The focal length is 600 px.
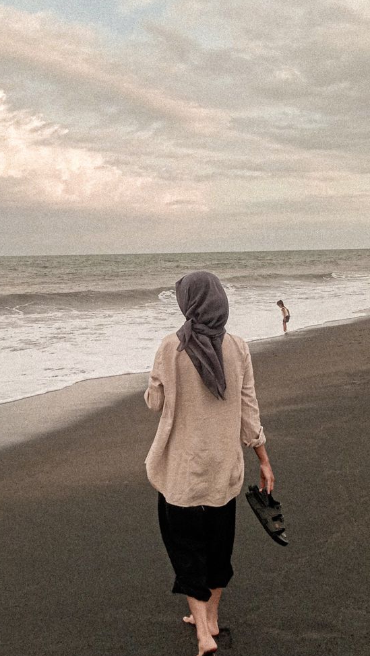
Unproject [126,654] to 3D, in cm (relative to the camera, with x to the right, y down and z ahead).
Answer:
(-28, 153, 290)

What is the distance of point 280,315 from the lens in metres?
19.3

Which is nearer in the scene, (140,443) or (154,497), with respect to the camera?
(154,497)

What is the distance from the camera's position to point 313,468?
16.7 feet

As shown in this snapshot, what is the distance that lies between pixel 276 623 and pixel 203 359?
1.46 metres

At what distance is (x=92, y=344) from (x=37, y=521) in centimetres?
925

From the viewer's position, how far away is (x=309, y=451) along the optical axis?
551 cm

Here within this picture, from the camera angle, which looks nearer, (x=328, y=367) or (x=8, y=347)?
(x=328, y=367)

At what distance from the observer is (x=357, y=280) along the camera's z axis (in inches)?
1482

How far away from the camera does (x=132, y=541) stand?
398cm

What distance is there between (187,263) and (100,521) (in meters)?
71.3

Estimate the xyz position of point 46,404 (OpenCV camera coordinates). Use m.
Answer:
(-1.85, 1.02, 8.06)

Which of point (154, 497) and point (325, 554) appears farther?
point (154, 497)

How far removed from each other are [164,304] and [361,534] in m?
22.1

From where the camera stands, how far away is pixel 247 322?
17.8m

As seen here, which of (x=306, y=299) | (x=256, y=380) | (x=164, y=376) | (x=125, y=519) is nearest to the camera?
(x=164, y=376)

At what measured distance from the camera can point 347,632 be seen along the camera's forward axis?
301 cm

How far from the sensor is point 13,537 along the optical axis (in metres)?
4.10

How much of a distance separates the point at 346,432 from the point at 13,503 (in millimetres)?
3160

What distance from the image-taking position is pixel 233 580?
353cm

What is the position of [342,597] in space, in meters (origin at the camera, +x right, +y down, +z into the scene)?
(0.82, 1.42, 3.27)

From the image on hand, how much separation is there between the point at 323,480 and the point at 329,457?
54 cm

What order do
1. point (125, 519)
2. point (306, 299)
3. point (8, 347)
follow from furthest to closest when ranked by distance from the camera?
point (306, 299) > point (8, 347) > point (125, 519)
